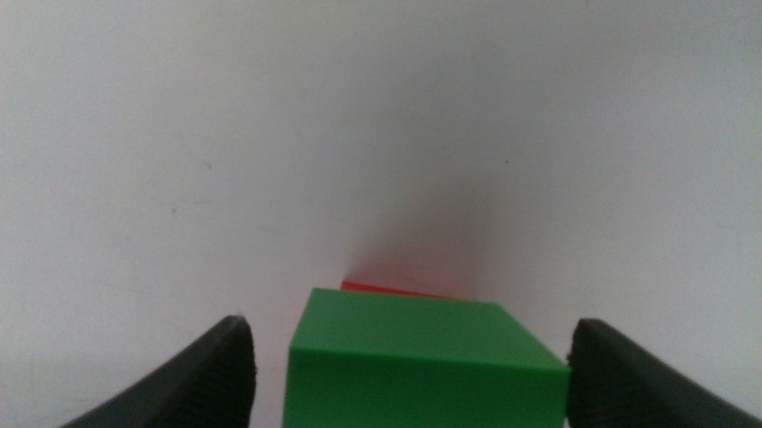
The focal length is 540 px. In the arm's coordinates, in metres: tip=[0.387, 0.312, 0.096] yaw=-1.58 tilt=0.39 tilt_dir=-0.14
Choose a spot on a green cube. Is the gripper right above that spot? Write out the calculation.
Green cube: pixel (424, 364)
Going straight down, the gripper lands at: (406, 361)
Offset right in the picture: about 0.001 m
Offset up in the picture: about 0.005 m
Picture right, in the arm's axes = (cos(yaw), sin(yaw)) = (cos(-1.58), sin(-1.58)) = (-0.009, -1.000)
Picture up, in the arm's axes = (-sin(yaw), cos(yaw)) = (1.000, -0.009)
Move = offset right * picture right + offset up * picture up = 0.001 * (-0.009, -1.000) + 0.005 * (1.000, -0.009) = (0.005, -0.001) m
New position = tip + move = (0.387, 0.312) + (0.005, -0.001) = (0.392, 0.311) m
Distance to move = sqrt(0.005^2 + (-0.001)^2) = 0.005 m
Lined up (within 0.02 m)? 0.005 < 0.02, so yes
